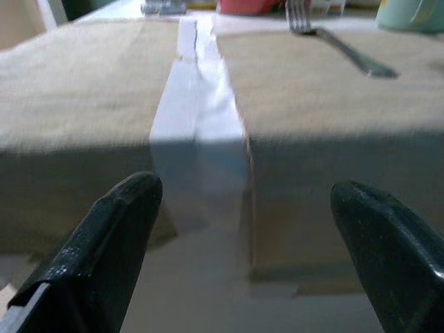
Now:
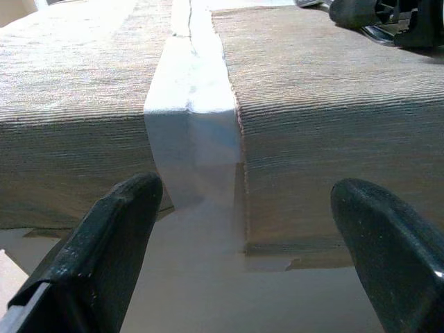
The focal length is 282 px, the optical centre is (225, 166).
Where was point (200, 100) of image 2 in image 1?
[208, 127]
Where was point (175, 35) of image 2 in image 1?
[181, 58]
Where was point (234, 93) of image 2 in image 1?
[243, 120]
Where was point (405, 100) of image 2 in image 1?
[418, 130]
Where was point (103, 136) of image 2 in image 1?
[107, 162]
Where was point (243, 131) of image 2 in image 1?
[253, 158]
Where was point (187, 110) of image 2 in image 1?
[194, 137]
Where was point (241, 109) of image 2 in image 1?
[250, 136]
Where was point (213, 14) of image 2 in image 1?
[218, 38]
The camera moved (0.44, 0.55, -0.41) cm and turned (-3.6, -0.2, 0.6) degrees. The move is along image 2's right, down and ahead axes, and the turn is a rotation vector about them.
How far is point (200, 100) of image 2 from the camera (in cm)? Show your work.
Match in image 1: (208, 127)
Lens distortion: small
Without the rotation = (208, 127) rotated by (3.6, 0.2, -0.6) degrees = (208, 109)
Shift in y = 109 − 100 = 9 px, too small to triangulate
Depth by eye ≈ 14.6 cm
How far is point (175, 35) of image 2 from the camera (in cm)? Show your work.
Match in image 1: (181, 58)
Lens distortion: small
Without the rotation = (181, 58) rotated by (3.6, 0.2, -0.6) degrees = (180, 38)
Shift in x = 180 − 175 = 5 px, too small to triangulate
Depth by eye ≈ 24.1 cm
